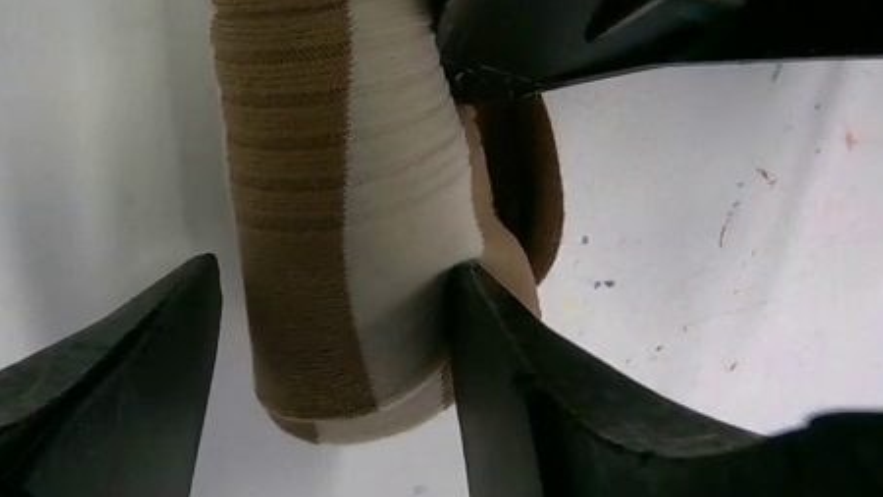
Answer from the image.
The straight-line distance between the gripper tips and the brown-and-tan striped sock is 3.5 centimetres.
